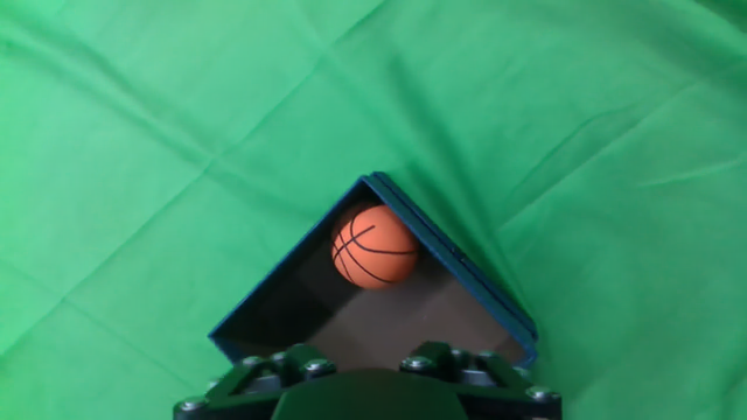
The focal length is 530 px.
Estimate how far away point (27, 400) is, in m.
0.459
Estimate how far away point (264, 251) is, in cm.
41.2
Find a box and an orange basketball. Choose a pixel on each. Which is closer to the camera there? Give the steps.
Box: pixel (367, 326), depth ≈ 39.7 cm
Orange basketball: pixel (375, 245), depth ≈ 33.4 cm
Compare the depths: 33.4 < 39.7
Answer: orange basketball
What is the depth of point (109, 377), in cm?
44.4
